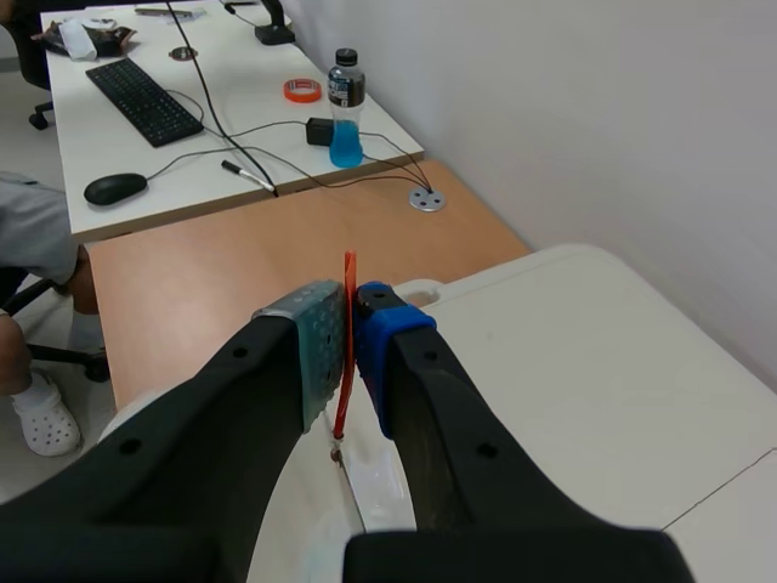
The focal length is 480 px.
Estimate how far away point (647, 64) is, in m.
0.575
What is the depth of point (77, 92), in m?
1.092
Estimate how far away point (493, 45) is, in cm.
78.5
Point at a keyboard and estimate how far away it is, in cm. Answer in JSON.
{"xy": [158, 115], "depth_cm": 102.2}
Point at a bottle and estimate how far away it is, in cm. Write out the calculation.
Location: (346, 79)
Opposite edges: (346, 49), (346, 167)
Size in the image = 167 - 49 = 118 px
Actual size ≈ 22.3 cm
Distance = focal length · actual size / size in the image = 480 · 22.3 / 118 = 90.7 cm
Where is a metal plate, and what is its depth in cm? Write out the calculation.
Location: (425, 201)
Opposite edges: (409, 196), (444, 204)
Size in the image = √((444 - 409)² + (204 - 196)²) = 36 px
Actual size ≈ 7.2 cm
Distance = focal length · actual size / size in the image = 480 · 7.2 / 36 = 96.0 cm
